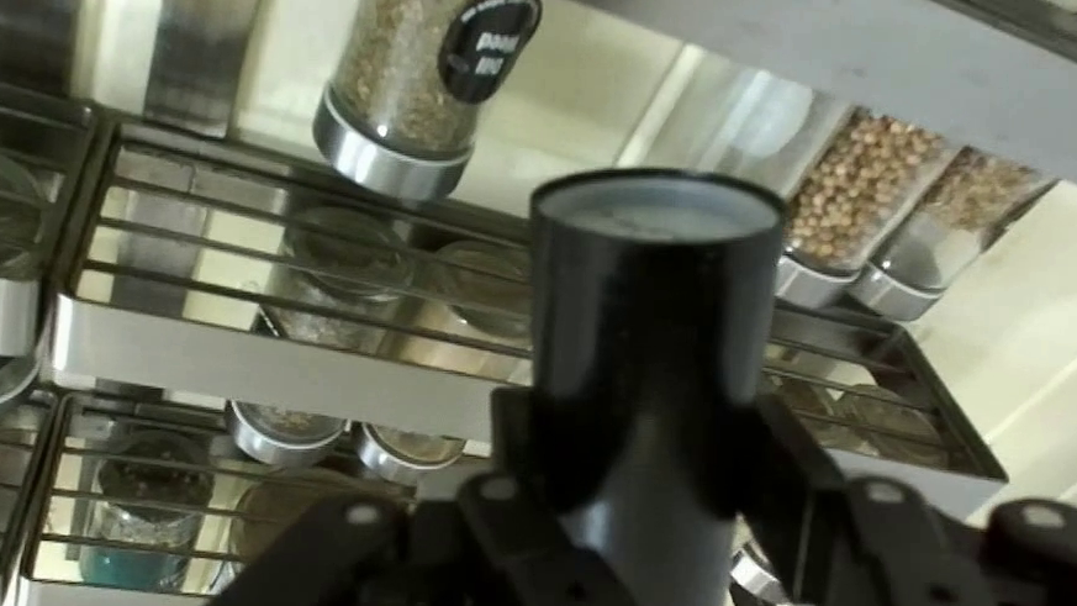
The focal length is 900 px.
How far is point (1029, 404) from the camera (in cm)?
42.1
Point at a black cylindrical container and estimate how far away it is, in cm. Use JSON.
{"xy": [656, 241], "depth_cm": 12.2}
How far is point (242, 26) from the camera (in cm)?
25.4
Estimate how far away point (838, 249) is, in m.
0.272
